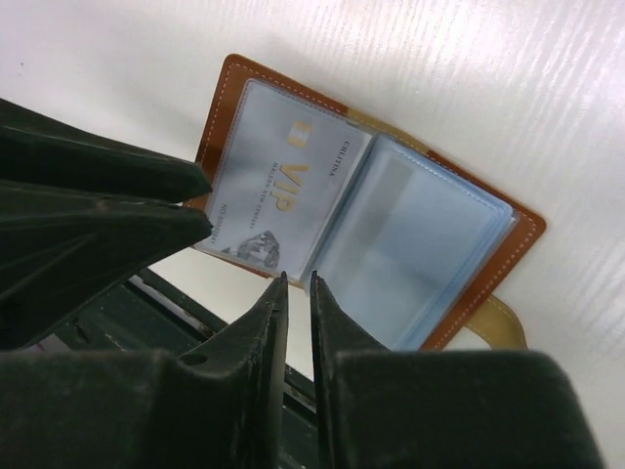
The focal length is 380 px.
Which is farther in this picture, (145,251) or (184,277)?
(184,277)

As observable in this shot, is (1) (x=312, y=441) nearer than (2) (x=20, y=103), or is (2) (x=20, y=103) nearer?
(1) (x=312, y=441)

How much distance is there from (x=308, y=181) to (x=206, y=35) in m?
0.108

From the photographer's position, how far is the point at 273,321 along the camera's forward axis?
0.332 ft

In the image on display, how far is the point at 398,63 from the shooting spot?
168 mm

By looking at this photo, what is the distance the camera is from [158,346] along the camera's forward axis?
325 mm

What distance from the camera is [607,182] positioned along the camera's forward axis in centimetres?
14.3

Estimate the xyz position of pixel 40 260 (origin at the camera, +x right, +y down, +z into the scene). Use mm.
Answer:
(-82, 7, 113)

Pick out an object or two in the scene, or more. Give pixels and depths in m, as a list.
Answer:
- whitish credit card [283, 186]: 0.186 m
- brown leather wallet [232, 98]: 0.168 m

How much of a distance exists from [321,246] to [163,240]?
91 millimetres

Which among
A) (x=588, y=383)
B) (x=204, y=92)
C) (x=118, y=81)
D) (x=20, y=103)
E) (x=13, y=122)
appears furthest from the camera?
(x=20, y=103)

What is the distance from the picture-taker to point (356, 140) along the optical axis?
17.5 centimetres

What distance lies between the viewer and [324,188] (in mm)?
186

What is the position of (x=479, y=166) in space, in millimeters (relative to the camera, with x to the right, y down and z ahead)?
(71, -30, 164)

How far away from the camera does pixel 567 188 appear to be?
0.491ft

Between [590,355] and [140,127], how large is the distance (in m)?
0.287

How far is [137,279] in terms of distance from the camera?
1.050 feet

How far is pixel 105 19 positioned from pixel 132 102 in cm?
5.5
